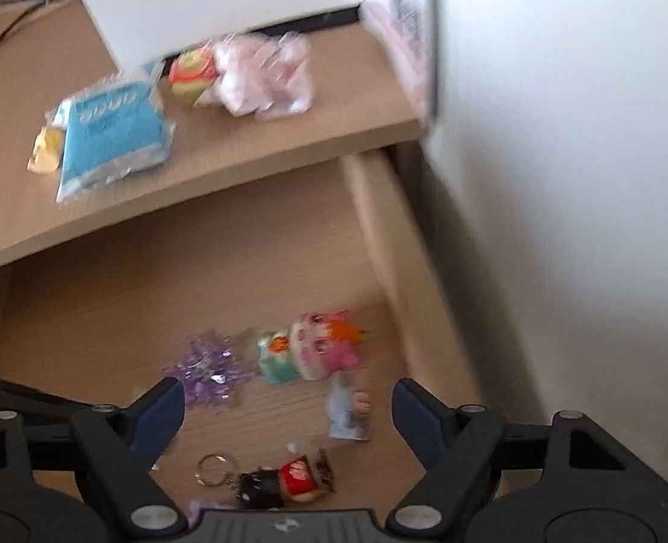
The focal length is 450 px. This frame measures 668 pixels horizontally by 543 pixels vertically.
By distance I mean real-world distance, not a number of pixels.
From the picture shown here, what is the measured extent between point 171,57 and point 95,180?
0.128 metres

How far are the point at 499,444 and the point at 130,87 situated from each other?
11.84 inches

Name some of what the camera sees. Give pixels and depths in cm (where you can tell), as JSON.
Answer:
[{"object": "keychain doll", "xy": [280, 482], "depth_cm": 26.0}, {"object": "white wall", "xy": [598, 176]}, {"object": "blue packet", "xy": [113, 137], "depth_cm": 24.6}, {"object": "pink plush", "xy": [265, 74], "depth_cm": 25.1}, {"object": "purple ornament", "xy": [208, 371], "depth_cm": 31.4}]

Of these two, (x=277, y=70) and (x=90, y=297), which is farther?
(x=90, y=297)

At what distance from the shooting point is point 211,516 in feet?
0.180

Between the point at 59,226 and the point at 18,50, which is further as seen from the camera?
the point at 18,50

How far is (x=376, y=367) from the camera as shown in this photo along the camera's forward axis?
0.301 meters

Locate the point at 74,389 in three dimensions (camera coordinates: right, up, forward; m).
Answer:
(-0.213, -0.098, 0.316)

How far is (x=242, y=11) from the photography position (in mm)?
286

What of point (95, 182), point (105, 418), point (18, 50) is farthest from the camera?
point (18, 50)

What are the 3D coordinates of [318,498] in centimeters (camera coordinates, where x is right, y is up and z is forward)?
(-0.7, -14.3, 25.6)

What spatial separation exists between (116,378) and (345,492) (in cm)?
19.9

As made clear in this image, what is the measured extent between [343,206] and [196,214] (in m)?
0.136

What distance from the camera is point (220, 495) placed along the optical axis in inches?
10.28

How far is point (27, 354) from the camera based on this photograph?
0.339m

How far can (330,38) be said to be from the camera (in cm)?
31.3

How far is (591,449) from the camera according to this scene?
0.249 feet

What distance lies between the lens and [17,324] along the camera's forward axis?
35.8 cm
